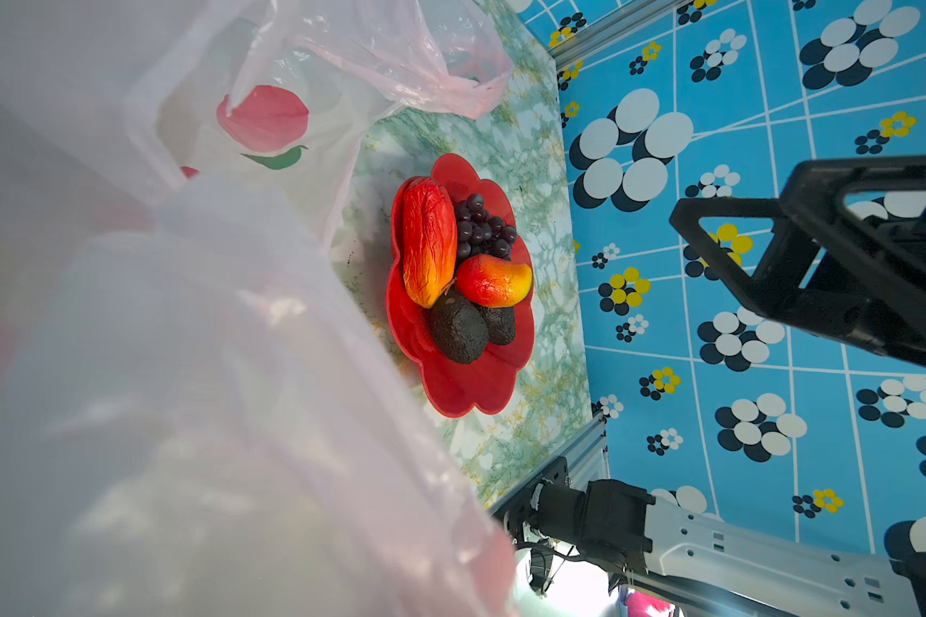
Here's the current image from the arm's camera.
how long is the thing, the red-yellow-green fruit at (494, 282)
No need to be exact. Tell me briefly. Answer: 8 cm or so.
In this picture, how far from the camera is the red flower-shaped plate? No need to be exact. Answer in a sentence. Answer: That's 38 cm.
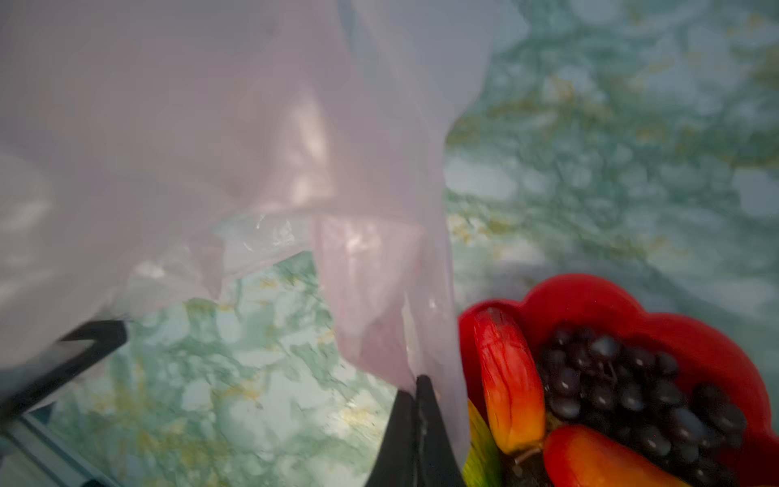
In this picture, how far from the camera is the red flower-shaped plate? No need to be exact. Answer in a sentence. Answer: That's 23 cm.
